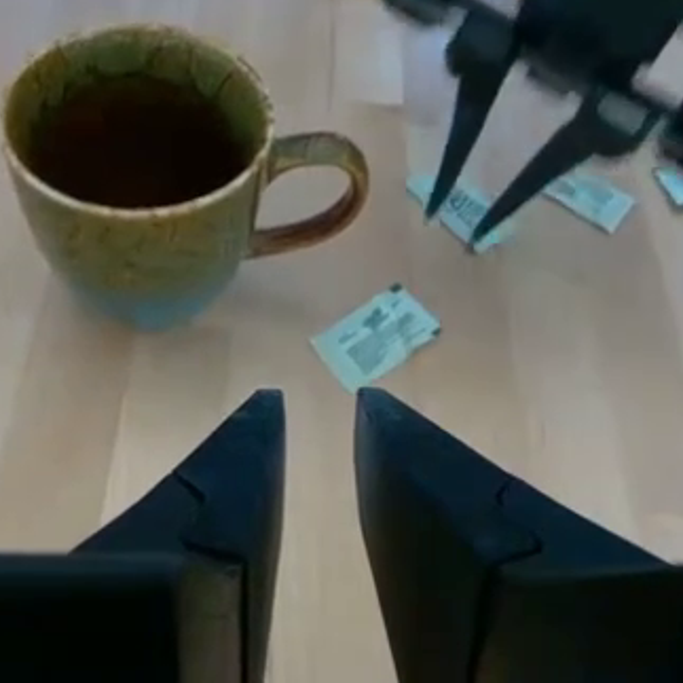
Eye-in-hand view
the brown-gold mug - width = 4.0 in
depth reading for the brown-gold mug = 13.3 in
